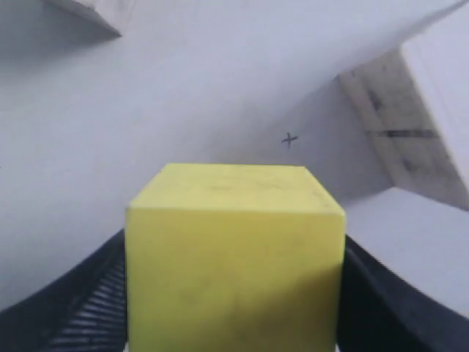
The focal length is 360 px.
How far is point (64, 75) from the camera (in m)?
0.22
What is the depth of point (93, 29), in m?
0.21
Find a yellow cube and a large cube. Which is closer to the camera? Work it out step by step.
Yellow cube: pixel (234, 243), depth ≈ 9.7 cm
Large cube: pixel (432, 110), depth ≈ 14.8 cm
Comparison: 9.7 < 14.8
Closer: yellow cube
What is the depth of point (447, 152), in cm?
15.2
